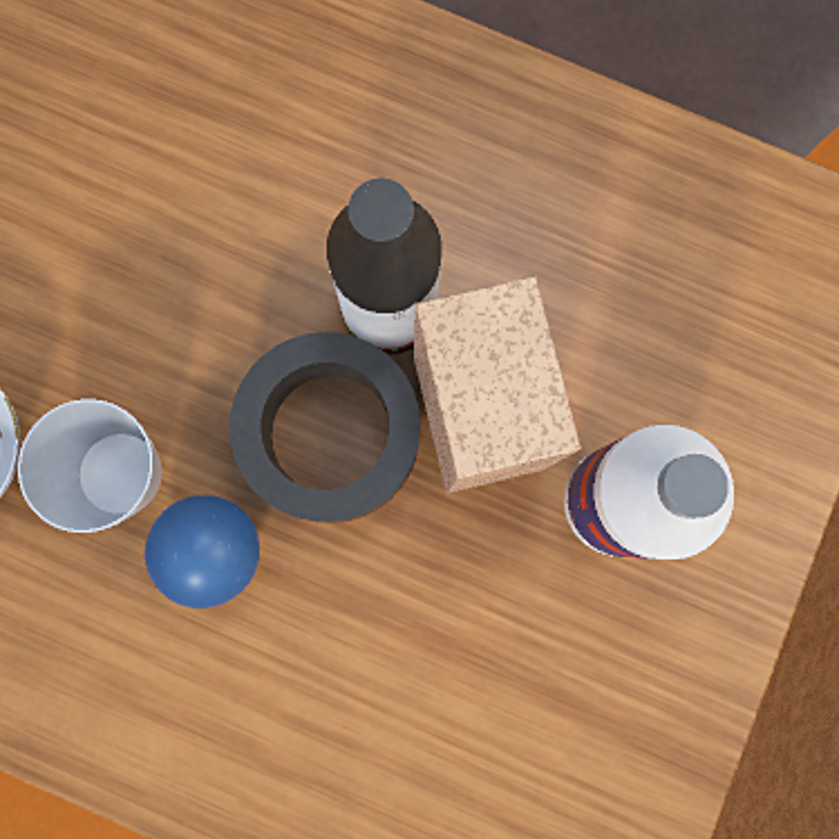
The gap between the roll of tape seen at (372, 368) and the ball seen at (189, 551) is 14 mm.
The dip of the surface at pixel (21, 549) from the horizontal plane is 0°.
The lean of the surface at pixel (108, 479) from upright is 90°.
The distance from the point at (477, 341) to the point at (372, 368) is 108 mm.
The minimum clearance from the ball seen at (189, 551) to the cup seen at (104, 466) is 11 mm.
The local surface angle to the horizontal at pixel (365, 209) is 0°.
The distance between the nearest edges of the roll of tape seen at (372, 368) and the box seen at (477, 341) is 6 mm.
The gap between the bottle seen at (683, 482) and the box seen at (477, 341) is 18 mm.
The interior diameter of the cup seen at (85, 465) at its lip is 73 mm.
